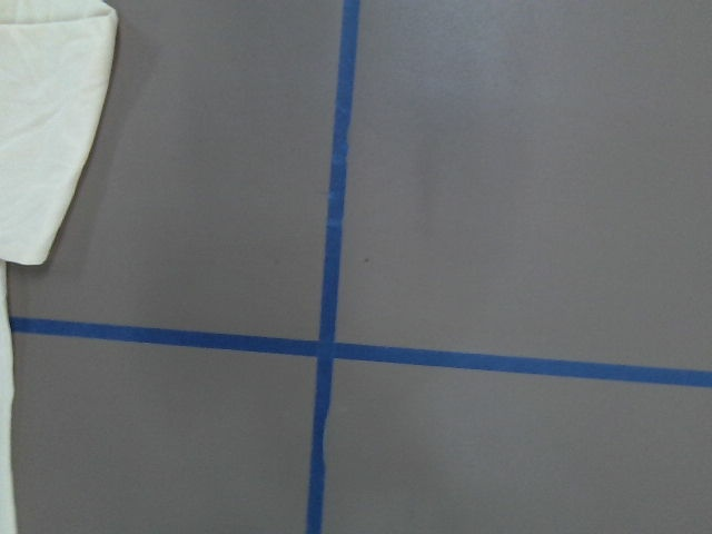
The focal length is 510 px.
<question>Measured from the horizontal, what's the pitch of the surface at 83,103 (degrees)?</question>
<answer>3</answer>
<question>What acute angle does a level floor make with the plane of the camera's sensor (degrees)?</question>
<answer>4</answer>
